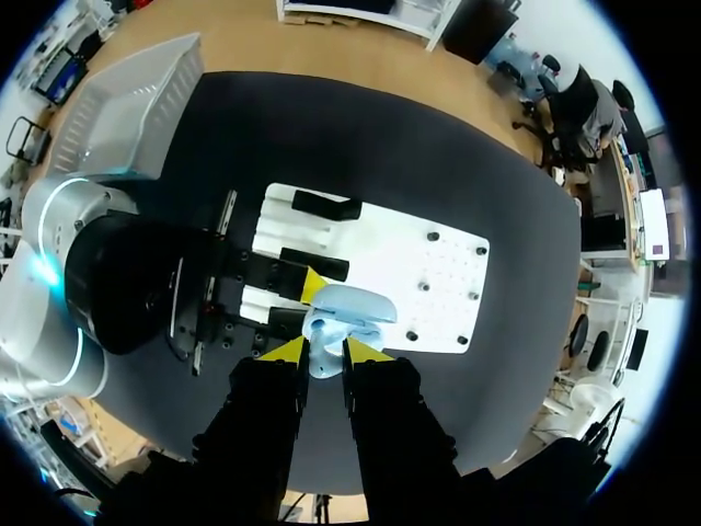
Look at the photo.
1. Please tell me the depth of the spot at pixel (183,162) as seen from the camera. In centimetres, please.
24.0 centimetres
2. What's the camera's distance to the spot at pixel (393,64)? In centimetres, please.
107.5 centimetres
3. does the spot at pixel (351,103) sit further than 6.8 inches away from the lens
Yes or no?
Yes
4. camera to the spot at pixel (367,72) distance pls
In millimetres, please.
1059 millimetres
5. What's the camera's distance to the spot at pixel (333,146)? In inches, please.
10.2 inches
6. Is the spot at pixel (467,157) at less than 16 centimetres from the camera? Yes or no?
No
